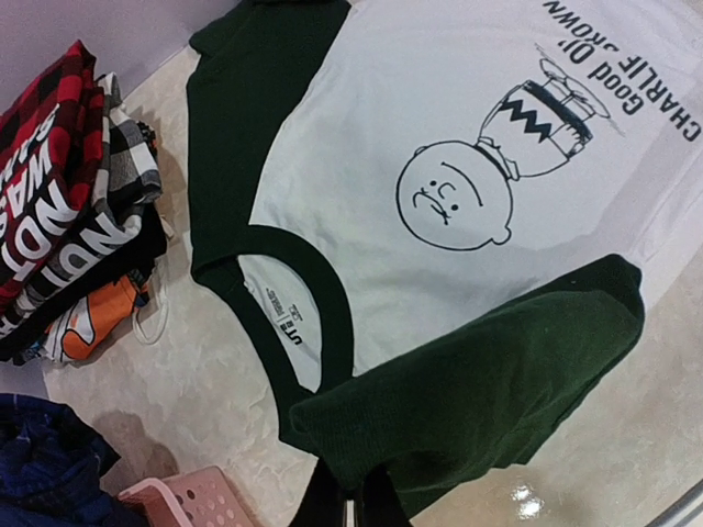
### I'd like the distance from the camera to the spot at 460,219. No need to be exact. Don't use digits.
two hundred seventy-five millimetres

### Can you measure the spot at 263,212 to the spot at 578,142? No need to be exact. Don't use digits.
two hundred seventy-nine millimetres

### How far into the scene is the spot at 212,58, counting from the camera? No need to be exact. Don't use digits.
three hundred eighty-one millimetres

### If I drew a straight line from the spot at 460,219 to the spot at 341,334, how long would it be? No need to be exact. Don't use digits.
one hundred twenty-six millimetres

